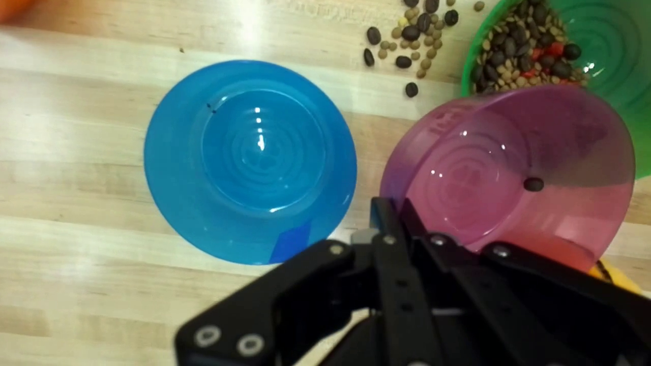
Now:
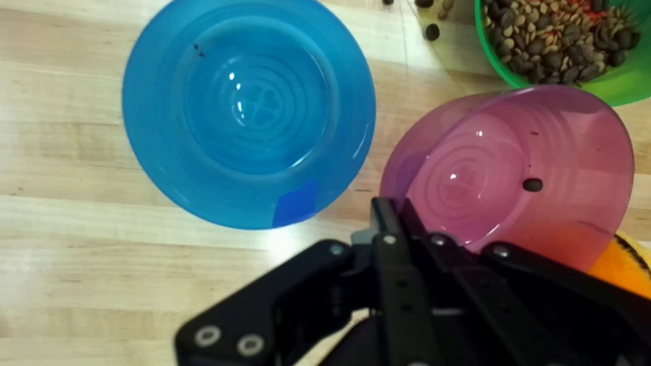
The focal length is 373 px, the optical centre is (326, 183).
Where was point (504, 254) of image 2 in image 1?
on the gripper
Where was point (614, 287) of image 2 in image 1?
on the gripper
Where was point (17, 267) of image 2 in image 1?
[56, 279]
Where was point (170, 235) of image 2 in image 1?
[180, 259]
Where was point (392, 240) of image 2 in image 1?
on the gripper
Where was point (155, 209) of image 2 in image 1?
[168, 237]
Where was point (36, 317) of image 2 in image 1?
[70, 322]
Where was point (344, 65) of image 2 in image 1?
[331, 119]
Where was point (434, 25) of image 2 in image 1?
[413, 83]
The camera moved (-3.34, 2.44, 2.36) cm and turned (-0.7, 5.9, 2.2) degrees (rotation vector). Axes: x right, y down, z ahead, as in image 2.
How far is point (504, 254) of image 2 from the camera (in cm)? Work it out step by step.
Same point in image 1: it moves with the camera, so can't triangulate
Depth ≈ 11.7 cm
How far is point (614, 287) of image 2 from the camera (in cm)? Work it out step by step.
Same point in image 1: it moves with the camera, so can't triangulate
Depth ≈ 10.3 cm
